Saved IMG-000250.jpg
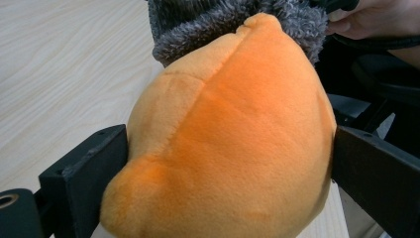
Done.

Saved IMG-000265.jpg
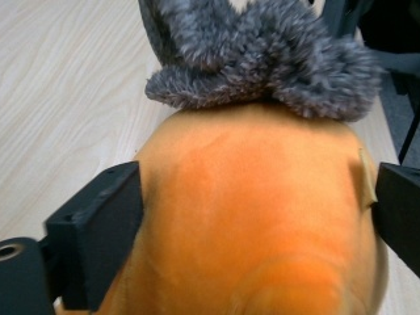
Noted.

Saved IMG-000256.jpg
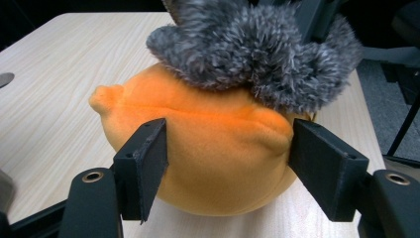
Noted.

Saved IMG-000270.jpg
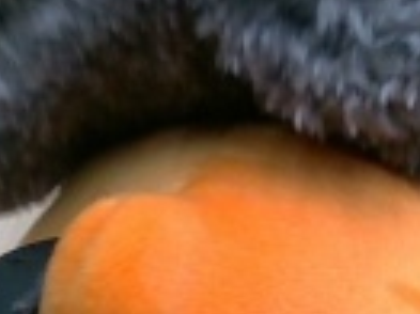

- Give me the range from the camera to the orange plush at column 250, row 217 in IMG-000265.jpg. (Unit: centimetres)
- Its depth is about 7.7 centimetres.
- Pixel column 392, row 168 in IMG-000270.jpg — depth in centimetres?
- Looks like 8.6 centimetres.
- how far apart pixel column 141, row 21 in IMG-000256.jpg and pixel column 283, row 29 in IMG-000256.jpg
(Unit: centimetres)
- Straight line: 41.0 centimetres.
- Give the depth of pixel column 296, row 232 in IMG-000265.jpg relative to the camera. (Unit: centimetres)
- The depth is 7.1 centimetres.
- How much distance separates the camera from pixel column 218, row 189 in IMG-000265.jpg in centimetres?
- Looks like 8.3 centimetres.
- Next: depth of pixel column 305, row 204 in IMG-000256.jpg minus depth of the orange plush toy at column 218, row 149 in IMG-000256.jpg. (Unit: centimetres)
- Pixel column 305, row 204 in IMG-000256.jpg is 8.4 centimetres farther back.
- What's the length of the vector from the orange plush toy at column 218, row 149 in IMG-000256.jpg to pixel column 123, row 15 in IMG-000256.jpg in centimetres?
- Around 47.9 centimetres, point to point.
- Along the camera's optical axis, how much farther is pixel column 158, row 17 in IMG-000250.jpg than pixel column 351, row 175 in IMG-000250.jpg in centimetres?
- Something like 3.8 centimetres.
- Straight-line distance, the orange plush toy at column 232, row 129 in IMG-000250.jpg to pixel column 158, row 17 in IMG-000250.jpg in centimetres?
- ~8.5 centimetres
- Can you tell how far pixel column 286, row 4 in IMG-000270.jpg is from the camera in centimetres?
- About 8.1 centimetres from the camera.
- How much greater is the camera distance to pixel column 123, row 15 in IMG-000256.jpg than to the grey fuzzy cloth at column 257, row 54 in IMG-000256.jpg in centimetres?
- My estimate is 36.6 centimetres.
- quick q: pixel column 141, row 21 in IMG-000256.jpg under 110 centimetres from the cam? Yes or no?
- yes
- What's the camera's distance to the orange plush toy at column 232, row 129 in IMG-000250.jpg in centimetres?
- I'd estimate 6.8 centimetres.
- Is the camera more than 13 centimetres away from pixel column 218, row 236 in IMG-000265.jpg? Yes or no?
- no
